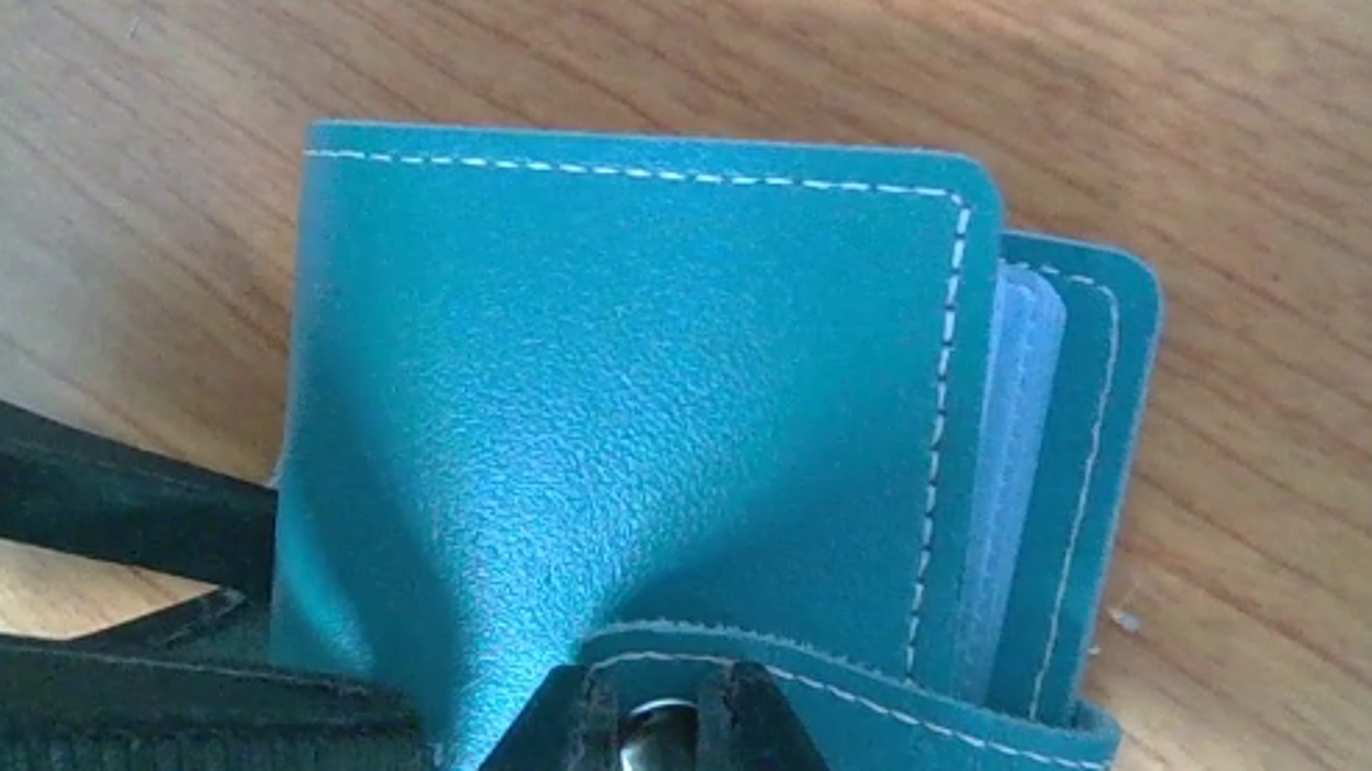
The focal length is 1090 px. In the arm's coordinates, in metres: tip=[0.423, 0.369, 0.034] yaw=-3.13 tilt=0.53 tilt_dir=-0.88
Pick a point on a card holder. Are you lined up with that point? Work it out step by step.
Card holder: pixel (658, 410)
Going straight down, the gripper lands at: (670, 705)
Offset right in the image ≈ -0.002 m
Offset up in the image ≈ 0.026 m
Image right, in the arm's axes = (cos(yaw), sin(yaw)) = (cos(-3.13), sin(-3.13)) = (-1.000, -0.012)
Image up, in the arm's axes = (-sin(yaw), cos(yaw)) = (0.012, -1.000)
Move = offset right × image right + offset up × image up = -0.002 × (-1.000, -0.012) + 0.026 × (0.012, -1.000) = (0.002, -0.026) m
Target = tip + move = (0.423, 0.369) + (0.002, -0.026) = (0.425, 0.343) m
Distance to move = √(0.002² + (-0.026)²) = 0.026 m
Lined up (within 0.02 m)? 0.026 ≥ 0.02, so no
